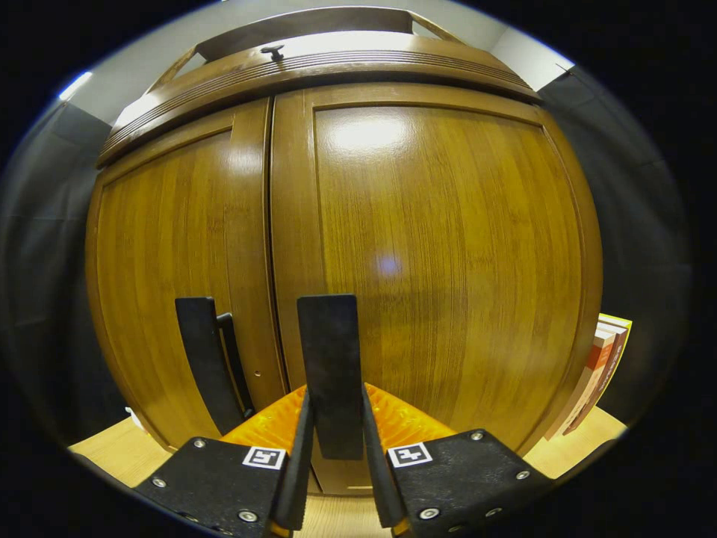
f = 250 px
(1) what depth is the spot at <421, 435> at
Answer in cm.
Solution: 7.3
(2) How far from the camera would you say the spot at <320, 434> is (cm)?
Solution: 10.8
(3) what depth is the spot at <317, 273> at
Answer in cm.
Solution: 13.8
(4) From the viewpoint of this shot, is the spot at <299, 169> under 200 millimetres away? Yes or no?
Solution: yes
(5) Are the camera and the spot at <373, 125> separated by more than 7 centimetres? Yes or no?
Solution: yes
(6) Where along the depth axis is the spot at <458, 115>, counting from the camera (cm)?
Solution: 13.9
